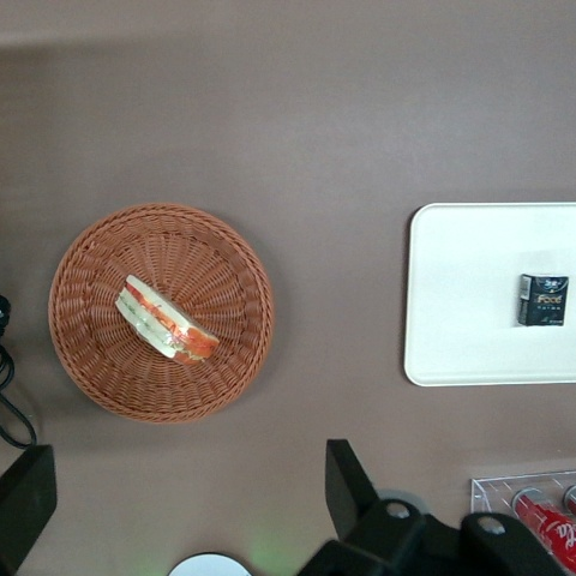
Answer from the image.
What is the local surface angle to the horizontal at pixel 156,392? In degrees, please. About 44 deg.
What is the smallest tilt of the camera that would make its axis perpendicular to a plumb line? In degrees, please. About 79 deg.
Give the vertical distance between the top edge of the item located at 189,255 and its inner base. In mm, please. About 47 millimeters.
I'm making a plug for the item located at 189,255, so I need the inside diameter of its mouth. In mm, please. About 276 millimeters.
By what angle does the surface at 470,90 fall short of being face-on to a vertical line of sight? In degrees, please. About 0 deg.
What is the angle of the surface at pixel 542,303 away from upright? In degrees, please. About 85 deg.
